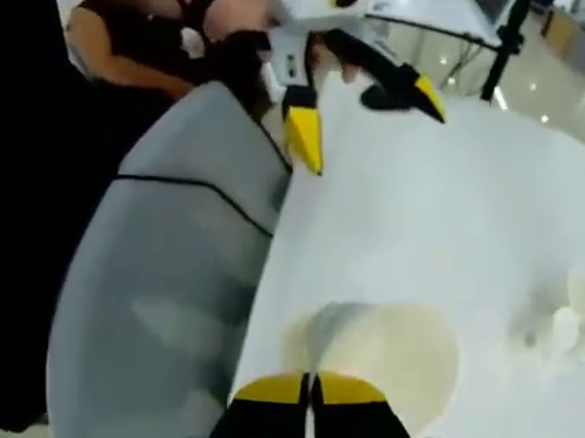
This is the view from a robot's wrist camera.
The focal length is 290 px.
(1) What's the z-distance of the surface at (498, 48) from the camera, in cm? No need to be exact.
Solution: roughly 37 cm
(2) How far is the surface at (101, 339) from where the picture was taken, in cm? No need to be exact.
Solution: roughly 19 cm
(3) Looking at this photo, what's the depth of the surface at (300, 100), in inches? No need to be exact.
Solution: roughly 8 in
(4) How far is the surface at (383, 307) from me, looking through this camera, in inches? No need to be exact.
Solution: roughly 12 in
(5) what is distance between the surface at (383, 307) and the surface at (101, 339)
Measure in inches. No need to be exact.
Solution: roughly 11 in
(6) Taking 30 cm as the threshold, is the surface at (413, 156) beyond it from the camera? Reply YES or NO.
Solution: YES
